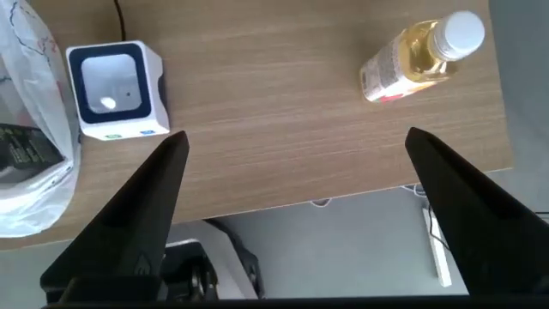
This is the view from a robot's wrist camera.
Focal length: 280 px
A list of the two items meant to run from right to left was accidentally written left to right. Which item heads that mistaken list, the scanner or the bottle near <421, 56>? the scanner
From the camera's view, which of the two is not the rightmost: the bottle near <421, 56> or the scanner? the scanner
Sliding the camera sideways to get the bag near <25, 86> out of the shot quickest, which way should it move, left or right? right
